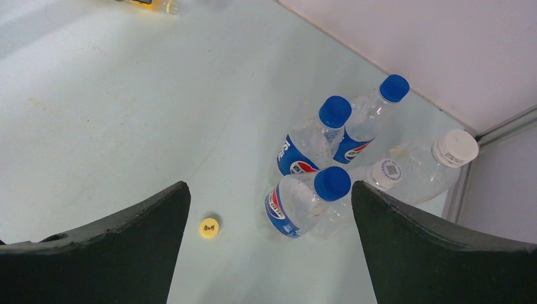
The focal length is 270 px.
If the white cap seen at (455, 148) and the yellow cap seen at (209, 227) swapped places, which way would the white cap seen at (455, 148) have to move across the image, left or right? left
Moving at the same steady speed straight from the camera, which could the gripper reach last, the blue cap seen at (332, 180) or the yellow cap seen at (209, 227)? the yellow cap
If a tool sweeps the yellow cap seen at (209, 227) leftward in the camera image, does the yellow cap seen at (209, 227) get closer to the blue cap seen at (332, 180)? no
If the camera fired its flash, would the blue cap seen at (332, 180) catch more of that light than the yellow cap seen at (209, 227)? yes
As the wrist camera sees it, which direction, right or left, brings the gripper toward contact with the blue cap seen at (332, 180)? right
